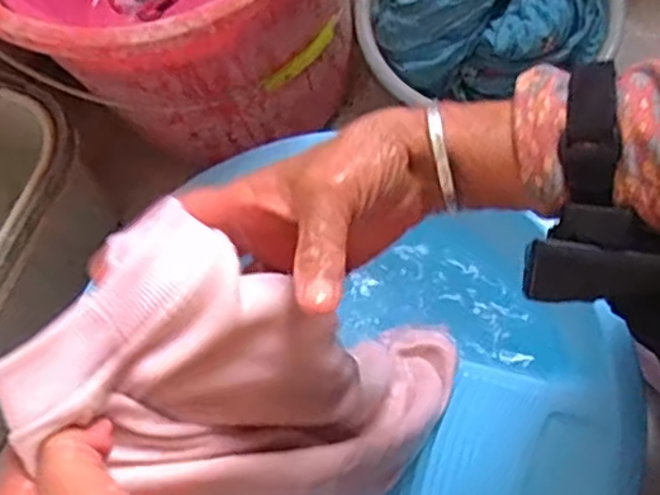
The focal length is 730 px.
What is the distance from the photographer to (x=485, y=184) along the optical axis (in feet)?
1.169

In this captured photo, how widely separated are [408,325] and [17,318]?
399mm

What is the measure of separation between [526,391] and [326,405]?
0.943ft

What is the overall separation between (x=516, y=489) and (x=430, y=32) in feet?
1.536

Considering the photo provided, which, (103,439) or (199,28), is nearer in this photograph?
(103,439)

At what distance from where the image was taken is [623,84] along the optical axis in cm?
32.9

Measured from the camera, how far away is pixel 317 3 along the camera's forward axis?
26.47 inches

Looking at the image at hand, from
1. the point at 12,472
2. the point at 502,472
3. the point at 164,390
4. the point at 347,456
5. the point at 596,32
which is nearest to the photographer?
the point at 12,472

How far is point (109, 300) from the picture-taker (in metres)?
0.308

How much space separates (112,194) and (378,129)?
60.1 centimetres

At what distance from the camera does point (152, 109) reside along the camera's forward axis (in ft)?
2.324

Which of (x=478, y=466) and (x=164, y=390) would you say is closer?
(x=164, y=390)

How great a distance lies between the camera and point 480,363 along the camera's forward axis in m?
0.663

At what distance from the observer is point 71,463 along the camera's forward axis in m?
0.283

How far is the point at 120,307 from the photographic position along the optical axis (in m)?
0.310

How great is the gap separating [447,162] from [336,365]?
12.3cm

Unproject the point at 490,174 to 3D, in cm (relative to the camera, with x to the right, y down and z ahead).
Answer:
(7.9, -3.6, 35.2)

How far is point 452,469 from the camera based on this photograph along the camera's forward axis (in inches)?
25.09

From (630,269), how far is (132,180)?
677 millimetres

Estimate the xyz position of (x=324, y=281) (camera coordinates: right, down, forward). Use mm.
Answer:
(-2, 15, 320)

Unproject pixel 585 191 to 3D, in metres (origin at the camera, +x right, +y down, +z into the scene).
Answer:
(0.121, -0.026, 0.334)

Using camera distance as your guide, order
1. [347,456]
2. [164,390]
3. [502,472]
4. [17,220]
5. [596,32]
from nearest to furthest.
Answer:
[164,390] < [347,456] < [502,472] < [17,220] < [596,32]

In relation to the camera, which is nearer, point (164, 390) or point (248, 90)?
point (164, 390)
